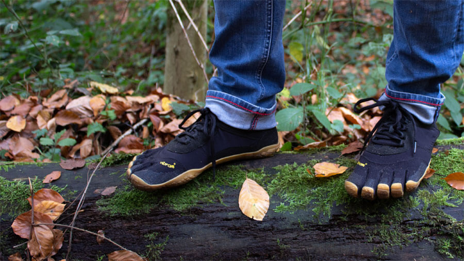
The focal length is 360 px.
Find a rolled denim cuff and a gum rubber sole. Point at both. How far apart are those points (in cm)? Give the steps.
Rolled denim cuff: pixel (239, 112), depth: about 60.3 cm
Gum rubber sole: pixel (197, 171), depth: about 58.5 cm
Difference across the image: about 12.0 cm
Depth difference = 60.3 - 58.5 = 1.8 cm
Straight-line distance = sqrt(difference across the image^2 + depth difference^2) = sqrt(12.0^2 + 1.8^2) = 12.1 cm
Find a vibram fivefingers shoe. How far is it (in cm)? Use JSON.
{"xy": [199, 152], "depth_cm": 58.9}
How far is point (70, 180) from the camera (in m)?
0.617
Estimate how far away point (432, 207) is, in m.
0.526
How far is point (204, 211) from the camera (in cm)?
55.6
